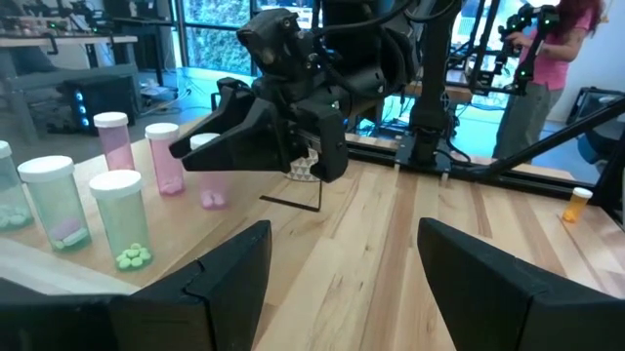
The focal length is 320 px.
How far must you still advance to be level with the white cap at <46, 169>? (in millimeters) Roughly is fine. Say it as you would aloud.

Eighty-four millimetres.

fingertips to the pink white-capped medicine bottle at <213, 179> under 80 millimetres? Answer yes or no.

No.

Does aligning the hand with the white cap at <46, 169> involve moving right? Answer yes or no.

No.

